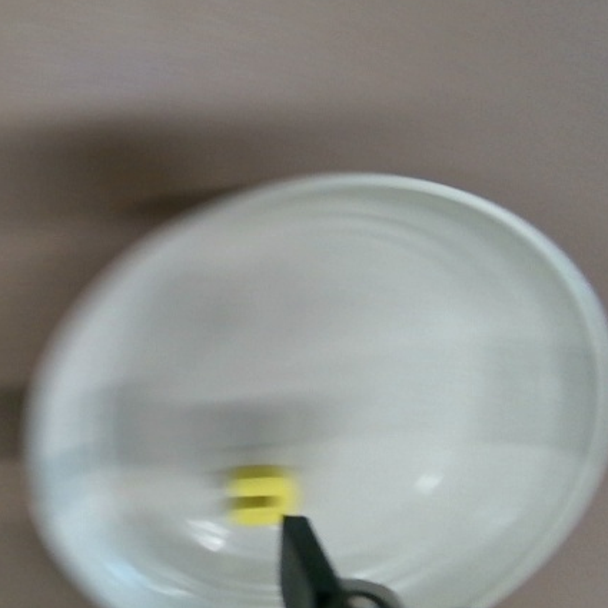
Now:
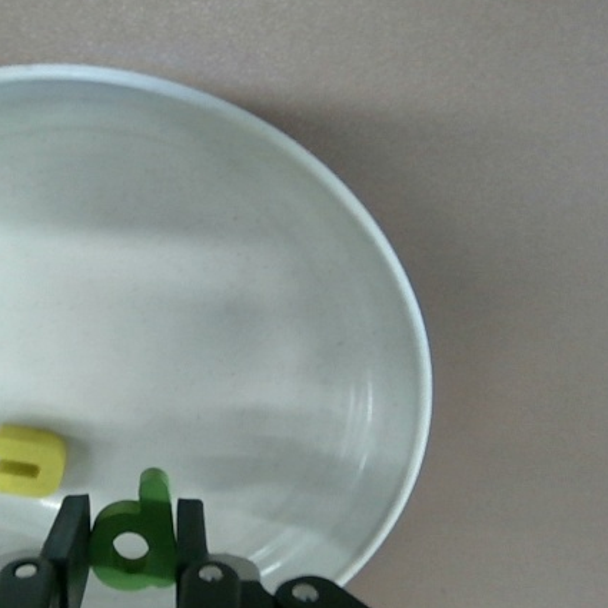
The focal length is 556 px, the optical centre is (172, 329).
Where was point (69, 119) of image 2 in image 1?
[298, 217]
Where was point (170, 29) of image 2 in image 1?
[358, 130]
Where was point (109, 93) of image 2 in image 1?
[338, 194]
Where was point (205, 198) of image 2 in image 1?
[403, 252]
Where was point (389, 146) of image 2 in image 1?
[540, 180]
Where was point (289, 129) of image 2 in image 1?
[458, 184]
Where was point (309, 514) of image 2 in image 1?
[516, 489]
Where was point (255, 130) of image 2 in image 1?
[459, 199]
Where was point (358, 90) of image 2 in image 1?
[510, 144]
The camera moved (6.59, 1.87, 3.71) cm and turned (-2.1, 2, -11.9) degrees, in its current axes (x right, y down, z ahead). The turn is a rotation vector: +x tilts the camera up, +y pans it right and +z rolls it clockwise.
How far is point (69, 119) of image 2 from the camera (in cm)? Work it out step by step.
In image 1: (298, 217)
Lens distortion: small
Corrected for the turn = (298, 217) rotated by (2.1, -2, 11.9) degrees = (301, 223)
Parallax in x = 301 - 69 = 232 px
Pixels from centre = 301 - 172 = 129 px
Depth = (focal length · move right - pixels from centre · move ahead) / parallax = (556 · 6.59 - 129 · 3.71) / 232 = (3664.04 - 478.59) / 232 = 3185.45 / 232 = 13.7 cm
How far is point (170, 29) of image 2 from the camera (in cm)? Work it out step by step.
In image 1: (358, 130)
Lens distortion: small
Corrected for the turn = (358, 130) rotated by (2.1, -2, 11.9) degrees = (378, 150)
Parallax in x = 378 - 170 = 208 px
Pixels from centre = 378 - 172 = 206 px
Depth = (focal length · move right - pixels from centre · move ahead) / parallax = (556 · 6.59 - 206 · 3.71) / 208 = (3664.04 - 764.26) / 208 = 2899.78 / 208 = 13.9 cm
